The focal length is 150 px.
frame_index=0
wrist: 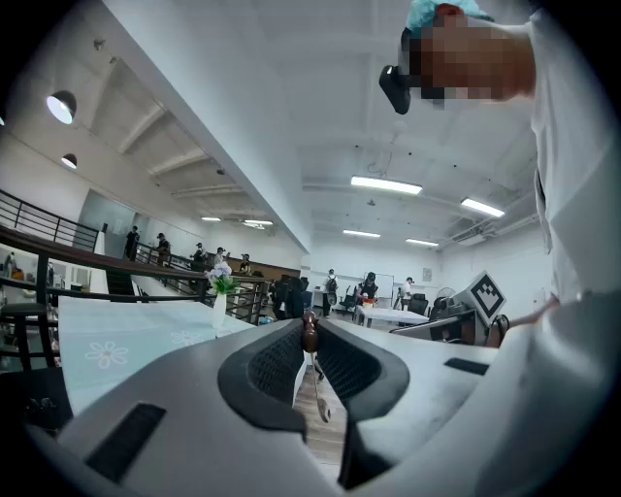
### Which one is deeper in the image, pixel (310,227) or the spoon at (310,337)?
As for the spoon at (310,337) and pixel (310,227), the farther away is pixel (310,227).

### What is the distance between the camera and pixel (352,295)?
From the lens, pixel (352,295) is about 5.54 m away.

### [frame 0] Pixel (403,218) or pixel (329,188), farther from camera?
Out of pixel (403,218) and pixel (329,188), the one further from the camera is pixel (403,218).

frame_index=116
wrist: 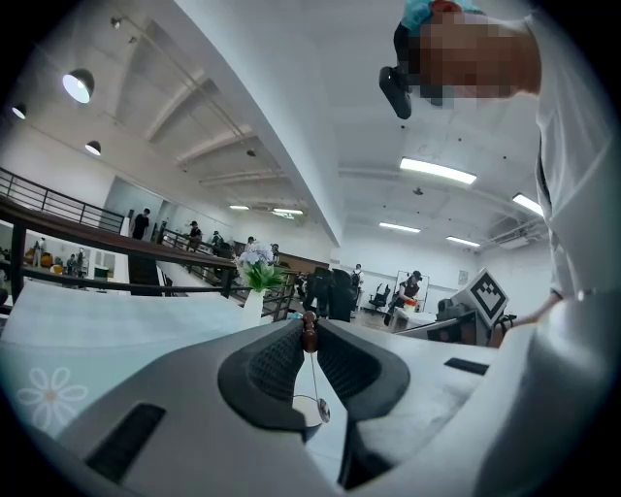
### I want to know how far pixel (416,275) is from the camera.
By my estimate, pixel (416,275) is 2.38 m from the camera.

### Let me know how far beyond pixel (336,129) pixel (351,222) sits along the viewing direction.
Compared with pixel (336,129), pixel (351,222) is farther from the lens by 3.37 m.

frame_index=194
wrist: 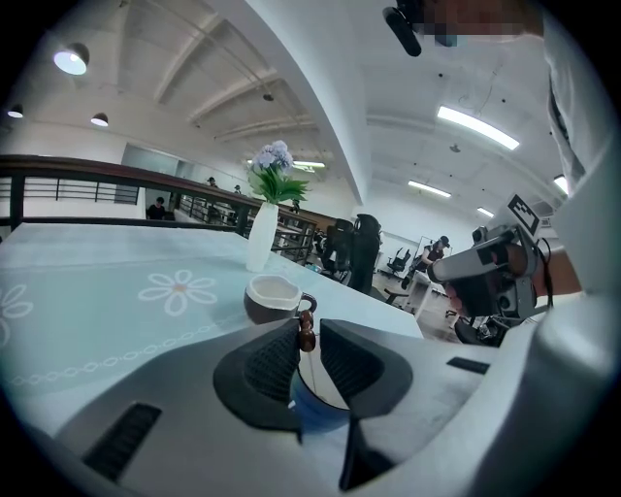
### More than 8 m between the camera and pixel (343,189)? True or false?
false

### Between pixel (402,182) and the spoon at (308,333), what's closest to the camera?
Between pixel (402,182) and the spoon at (308,333), the one more in the foreground is the spoon at (308,333).

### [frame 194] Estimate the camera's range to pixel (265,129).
The depth at pixel (265,129) is 3.49 m.

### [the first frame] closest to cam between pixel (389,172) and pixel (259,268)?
From the camera's viewpoint, the closer of pixel (389,172) and pixel (259,268) is pixel (389,172).

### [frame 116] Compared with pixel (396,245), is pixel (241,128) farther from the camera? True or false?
false

